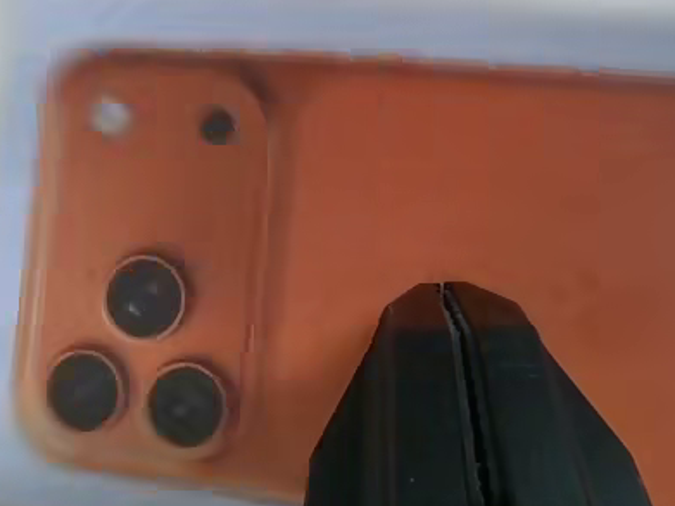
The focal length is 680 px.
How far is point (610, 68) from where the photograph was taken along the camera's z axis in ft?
0.318

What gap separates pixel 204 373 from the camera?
110 mm

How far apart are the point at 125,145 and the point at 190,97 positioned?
0.045 ft

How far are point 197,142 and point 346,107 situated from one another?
24mm

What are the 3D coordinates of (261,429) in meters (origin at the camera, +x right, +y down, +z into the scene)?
(-0.012, 0.028, 0.108)

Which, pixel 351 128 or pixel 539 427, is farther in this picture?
pixel 351 128

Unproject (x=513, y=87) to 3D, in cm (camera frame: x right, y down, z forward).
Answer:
(2.7, -2.5, 10.3)

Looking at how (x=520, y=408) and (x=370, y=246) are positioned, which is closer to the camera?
(x=520, y=408)

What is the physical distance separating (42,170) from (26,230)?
11mm

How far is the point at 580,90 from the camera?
10.1cm

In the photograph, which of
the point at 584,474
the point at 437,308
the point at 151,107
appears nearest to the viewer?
the point at 584,474

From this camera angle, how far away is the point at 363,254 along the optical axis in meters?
0.109

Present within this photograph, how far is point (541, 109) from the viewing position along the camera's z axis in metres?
0.103

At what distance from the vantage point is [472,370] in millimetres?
70

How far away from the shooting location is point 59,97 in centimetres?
12.0

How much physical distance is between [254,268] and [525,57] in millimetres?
53

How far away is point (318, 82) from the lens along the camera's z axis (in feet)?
0.367

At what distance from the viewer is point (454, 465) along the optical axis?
0.060m

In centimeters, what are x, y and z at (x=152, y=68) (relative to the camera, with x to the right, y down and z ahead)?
(-2.9, -2.9, 10.9)

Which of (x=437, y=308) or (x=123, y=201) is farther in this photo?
(x=123, y=201)

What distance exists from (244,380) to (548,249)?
0.052 metres

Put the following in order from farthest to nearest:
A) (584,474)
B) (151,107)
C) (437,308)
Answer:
1. (151,107)
2. (437,308)
3. (584,474)
